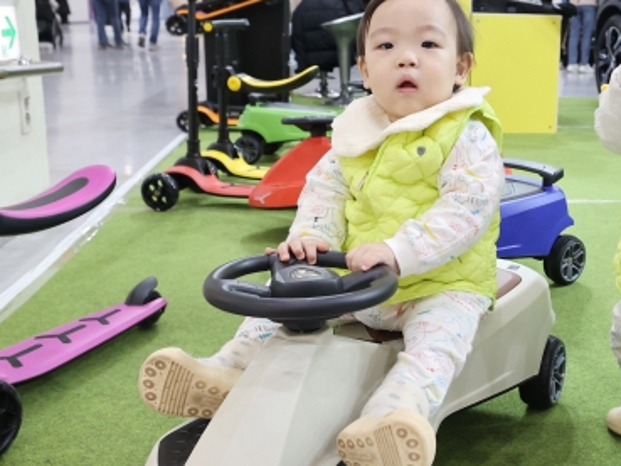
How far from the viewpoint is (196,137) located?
3.96 metres

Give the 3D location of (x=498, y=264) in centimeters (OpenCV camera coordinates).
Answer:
(43, 7, 188)

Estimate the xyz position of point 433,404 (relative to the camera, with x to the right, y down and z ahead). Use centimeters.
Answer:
(20, 28, 132)

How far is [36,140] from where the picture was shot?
11.8 feet

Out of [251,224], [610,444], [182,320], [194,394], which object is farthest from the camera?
[251,224]

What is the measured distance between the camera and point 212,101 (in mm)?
6486

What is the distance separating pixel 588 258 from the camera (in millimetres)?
2995

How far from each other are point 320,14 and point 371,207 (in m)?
6.03

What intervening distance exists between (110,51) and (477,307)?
44.1 ft

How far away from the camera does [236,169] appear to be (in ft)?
13.9

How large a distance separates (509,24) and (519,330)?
14.7 feet

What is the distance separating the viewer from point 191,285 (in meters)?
2.77

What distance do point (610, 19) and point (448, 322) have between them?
231 inches

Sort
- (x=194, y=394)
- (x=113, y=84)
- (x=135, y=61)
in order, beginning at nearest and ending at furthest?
1. (x=194, y=394)
2. (x=113, y=84)
3. (x=135, y=61)

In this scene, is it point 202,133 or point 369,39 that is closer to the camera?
point 369,39

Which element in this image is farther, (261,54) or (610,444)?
(261,54)

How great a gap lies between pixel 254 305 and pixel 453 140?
1.99 feet

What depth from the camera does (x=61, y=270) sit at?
9.62ft

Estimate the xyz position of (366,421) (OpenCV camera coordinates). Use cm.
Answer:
(8, 27, 119)

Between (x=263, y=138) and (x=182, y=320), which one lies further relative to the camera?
(x=263, y=138)

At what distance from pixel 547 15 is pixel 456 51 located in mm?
4529

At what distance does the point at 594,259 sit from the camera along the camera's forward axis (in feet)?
9.76

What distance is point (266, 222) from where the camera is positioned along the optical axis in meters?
3.59
